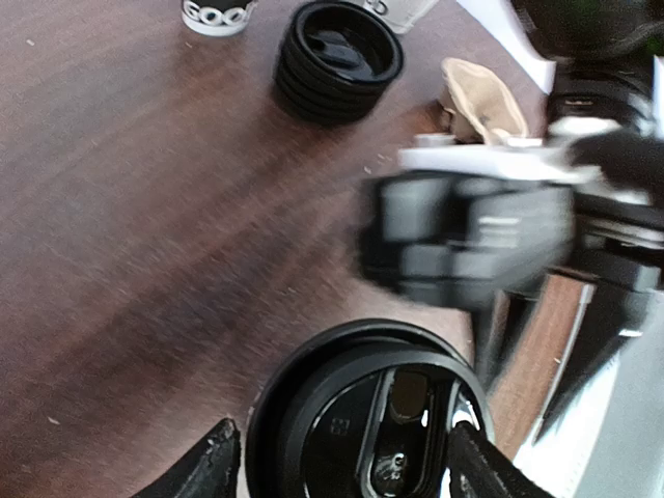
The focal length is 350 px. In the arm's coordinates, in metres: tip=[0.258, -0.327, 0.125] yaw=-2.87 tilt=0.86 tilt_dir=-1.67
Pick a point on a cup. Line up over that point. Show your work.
Cup: pixel (211, 18)
Where the gripper would land: (345, 440)
Error right in the image ≈ -0.089 m
Error up in the image ≈ 0.291 m
Image right, in the arm's axes = (cos(yaw), sin(yaw)) = (cos(-2.87), sin(-2.87)) = (-0.963, -0.268)
Image up, in the arm's axes = (-sin(yaw), cos(yaw)) = (0.268, -0.963)
Move = error right × image right + error up × image up = -0.089 × (-0.963, -0.268) + 0.291 × (0.268, -0.963) = (0.164, -0.256) m
New position = tip + move = (0.258, -0.327) + (0.164, -0.256) = (0.422, -0.583) m
Length of the move = √(0.164² + (-0.256)²) = 0.304 m
Lined up before the move (within 0.02 m)? 0.304 ≥ 0.02, so no
